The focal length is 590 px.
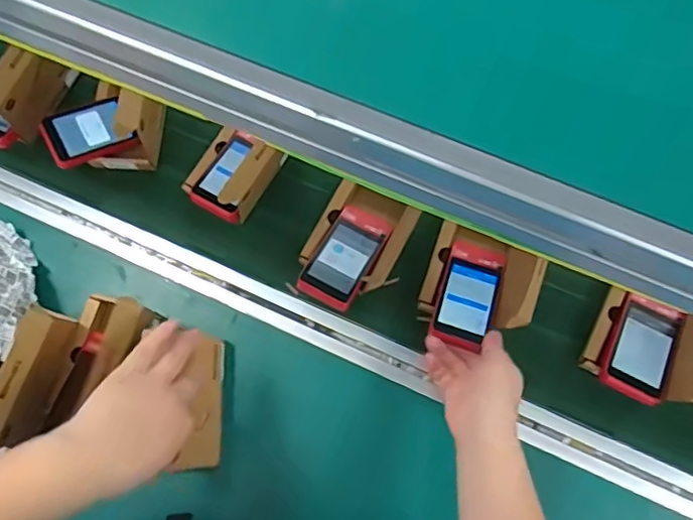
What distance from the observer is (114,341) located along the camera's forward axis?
0.554m

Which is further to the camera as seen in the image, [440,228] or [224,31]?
[440,228]

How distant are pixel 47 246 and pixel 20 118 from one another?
0.156m

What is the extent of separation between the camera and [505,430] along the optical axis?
48.6 centimetres

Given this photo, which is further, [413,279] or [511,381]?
[413,279]

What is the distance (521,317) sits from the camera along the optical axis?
0.562m

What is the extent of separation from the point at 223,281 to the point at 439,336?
0.265 metres

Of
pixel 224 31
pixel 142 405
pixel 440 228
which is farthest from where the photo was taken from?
pixel 440 228

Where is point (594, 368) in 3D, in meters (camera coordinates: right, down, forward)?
(0.265, 0.116, 0.628)

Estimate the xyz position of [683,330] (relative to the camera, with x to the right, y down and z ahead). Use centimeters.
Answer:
(36.5, 7.6, 63.7)

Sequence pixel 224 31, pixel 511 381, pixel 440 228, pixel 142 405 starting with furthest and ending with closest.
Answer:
pixel 440 228, pixel 224 31, pixel 511 381, pixel 142 405

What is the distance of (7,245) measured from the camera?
0.665 m

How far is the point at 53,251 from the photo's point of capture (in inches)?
27.39

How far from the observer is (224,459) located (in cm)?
61.9

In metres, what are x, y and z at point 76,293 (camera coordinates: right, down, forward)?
(-0.312, 0.039, 0.678)

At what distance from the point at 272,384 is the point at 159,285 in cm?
17.6

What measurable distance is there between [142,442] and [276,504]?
0.217 meters

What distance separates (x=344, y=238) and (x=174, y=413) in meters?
0.281

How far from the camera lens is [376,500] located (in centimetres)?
60.7

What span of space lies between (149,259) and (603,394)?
0.540 metres

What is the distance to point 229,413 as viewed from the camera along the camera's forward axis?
0.634m

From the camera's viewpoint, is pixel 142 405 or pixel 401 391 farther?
pixel 401 391

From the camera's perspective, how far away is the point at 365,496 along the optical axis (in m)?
0.609
